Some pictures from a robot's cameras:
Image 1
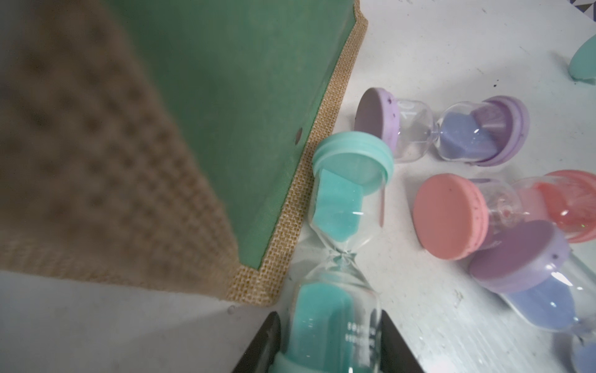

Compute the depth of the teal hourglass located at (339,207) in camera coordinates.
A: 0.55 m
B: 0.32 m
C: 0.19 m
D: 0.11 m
D

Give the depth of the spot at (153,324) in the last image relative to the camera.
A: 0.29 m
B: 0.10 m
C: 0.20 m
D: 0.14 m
B

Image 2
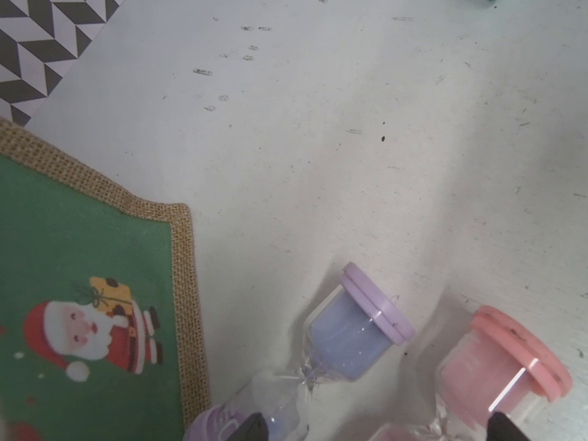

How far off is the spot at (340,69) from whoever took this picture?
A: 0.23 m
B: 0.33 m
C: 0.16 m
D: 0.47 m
A

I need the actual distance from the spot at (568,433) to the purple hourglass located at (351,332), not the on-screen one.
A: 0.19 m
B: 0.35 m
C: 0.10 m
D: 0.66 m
C

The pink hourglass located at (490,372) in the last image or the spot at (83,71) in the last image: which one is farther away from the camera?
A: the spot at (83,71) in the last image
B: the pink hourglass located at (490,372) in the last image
A

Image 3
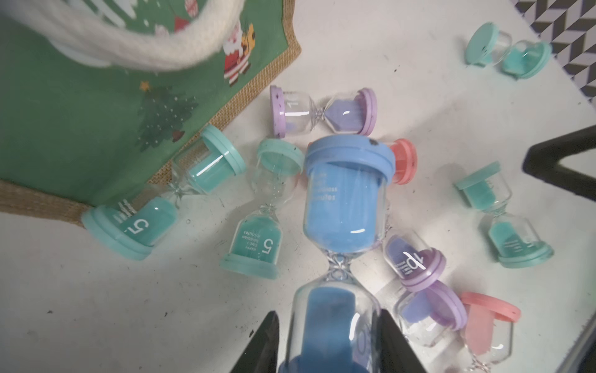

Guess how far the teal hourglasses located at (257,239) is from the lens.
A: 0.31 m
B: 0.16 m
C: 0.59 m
B

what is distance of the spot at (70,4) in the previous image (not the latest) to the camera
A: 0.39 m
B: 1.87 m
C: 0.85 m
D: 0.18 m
A

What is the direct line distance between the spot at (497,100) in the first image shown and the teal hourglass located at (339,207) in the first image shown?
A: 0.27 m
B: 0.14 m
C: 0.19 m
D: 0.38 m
B

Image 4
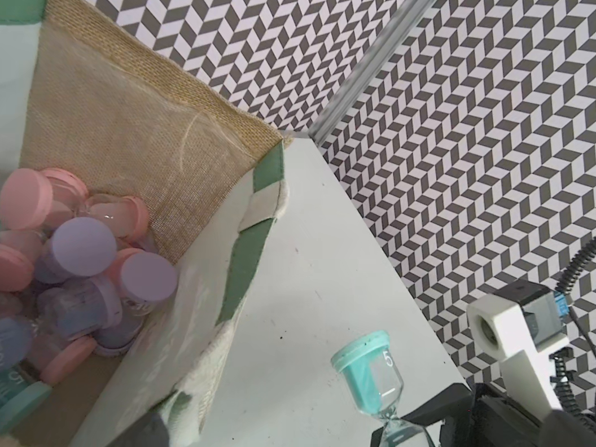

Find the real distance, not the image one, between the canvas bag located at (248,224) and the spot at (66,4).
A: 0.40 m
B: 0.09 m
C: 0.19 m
C

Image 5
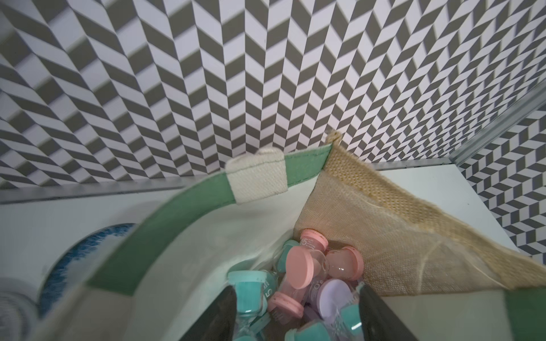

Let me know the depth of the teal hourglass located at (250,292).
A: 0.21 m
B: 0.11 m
A

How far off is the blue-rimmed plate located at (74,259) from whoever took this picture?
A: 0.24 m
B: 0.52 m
A

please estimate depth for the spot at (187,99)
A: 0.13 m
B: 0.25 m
B

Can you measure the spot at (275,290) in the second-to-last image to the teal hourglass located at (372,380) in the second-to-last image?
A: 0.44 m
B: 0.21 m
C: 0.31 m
C

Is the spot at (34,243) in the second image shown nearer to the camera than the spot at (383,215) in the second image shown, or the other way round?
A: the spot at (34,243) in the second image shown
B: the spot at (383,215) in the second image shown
A

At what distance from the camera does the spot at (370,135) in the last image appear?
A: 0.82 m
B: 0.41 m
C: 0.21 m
B

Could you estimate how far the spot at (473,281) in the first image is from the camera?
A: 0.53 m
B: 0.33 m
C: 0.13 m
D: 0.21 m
C

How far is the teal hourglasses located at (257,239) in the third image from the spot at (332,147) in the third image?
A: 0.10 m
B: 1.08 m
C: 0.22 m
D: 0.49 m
A

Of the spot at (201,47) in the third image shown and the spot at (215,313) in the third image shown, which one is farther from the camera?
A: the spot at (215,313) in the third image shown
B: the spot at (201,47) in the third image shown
A

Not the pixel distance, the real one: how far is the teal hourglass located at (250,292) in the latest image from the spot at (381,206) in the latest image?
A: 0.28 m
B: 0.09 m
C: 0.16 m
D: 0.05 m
C

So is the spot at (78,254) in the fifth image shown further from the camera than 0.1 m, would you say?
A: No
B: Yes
B

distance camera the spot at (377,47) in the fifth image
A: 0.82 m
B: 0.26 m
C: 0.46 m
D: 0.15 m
B

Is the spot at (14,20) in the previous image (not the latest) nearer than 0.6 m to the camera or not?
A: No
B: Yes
B

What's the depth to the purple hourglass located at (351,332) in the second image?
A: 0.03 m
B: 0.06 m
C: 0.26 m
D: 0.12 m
D

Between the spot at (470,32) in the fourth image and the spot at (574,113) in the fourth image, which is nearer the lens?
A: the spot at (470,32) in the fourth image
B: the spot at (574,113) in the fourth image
B

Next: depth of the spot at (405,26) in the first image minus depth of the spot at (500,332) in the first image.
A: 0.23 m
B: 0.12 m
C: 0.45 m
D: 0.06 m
B

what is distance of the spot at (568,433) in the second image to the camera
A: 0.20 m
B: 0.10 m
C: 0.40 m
B

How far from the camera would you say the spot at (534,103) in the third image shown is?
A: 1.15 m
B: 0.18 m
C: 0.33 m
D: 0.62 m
C

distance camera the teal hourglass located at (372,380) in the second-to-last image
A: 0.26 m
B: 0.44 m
A

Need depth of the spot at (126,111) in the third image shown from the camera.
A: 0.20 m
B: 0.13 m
B

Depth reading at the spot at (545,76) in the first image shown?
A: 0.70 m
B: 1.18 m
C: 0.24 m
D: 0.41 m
C

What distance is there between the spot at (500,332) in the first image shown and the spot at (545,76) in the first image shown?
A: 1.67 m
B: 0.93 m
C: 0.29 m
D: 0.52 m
C

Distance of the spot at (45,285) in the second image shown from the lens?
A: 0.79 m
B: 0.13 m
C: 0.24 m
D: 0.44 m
B

